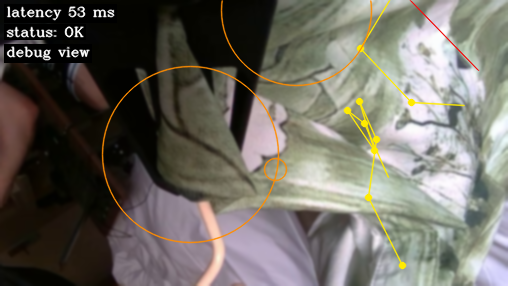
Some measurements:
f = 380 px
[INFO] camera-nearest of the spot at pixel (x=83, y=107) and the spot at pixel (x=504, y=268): The spot at pixel (x=504, y=268).
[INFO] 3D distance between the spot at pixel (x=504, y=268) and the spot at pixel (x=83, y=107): 1.125 metres.
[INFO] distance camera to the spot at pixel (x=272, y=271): 1.046 metres.
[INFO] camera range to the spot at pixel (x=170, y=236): 1.124 metres.
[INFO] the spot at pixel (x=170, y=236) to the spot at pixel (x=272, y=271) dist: 0.326 metres.
